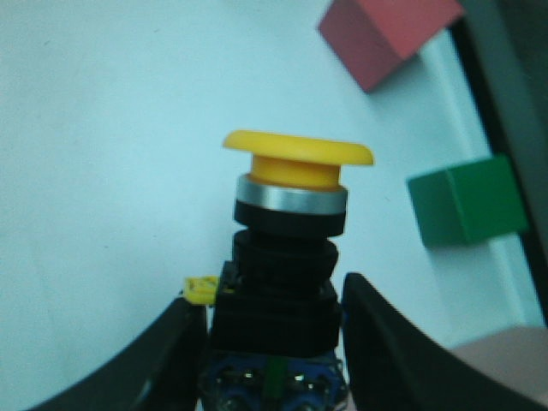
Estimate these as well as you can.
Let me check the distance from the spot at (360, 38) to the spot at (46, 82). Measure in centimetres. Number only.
20.6
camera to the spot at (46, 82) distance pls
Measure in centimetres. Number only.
27.3
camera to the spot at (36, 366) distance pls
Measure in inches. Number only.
9.7
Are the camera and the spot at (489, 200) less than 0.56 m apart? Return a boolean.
True
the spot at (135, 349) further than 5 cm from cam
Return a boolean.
True
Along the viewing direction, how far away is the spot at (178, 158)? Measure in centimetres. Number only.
28.4
